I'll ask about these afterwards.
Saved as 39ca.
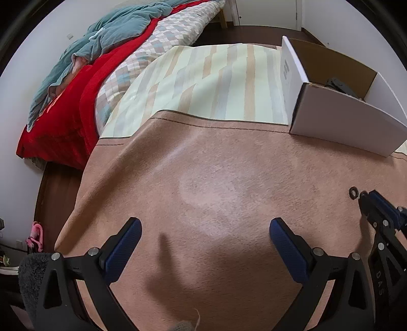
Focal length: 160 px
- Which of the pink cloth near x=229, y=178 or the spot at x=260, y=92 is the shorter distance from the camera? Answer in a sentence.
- The pink cloth near x=229, y=178 is nearer.
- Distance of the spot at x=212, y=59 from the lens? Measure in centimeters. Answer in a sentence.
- I'd estimate 22.9 centimeters.
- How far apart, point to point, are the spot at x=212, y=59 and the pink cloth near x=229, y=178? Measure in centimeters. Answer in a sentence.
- My estimate is 22.7 centimeters.
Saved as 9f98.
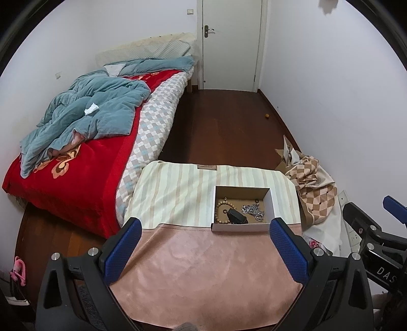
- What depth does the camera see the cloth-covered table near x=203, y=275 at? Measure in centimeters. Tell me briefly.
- Roughly 36.0 centimeters from the viewpoint.
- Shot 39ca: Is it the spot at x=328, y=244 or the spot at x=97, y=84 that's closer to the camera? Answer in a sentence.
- The spot at x=328, y=244 is in front.
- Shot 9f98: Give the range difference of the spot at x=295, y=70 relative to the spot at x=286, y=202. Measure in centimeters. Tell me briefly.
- 58.0 centimeters, approximately.
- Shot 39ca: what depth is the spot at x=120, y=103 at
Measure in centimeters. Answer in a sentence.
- The depth is 23.6 centimeters.
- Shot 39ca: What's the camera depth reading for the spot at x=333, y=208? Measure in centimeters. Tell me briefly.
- Somewhere near 11.1 centimeters.
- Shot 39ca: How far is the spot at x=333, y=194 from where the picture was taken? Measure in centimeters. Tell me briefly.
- Maybe 11.5 centimeters.
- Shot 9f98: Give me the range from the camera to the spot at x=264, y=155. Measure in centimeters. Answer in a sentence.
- It's about 130.3 centimeters away.
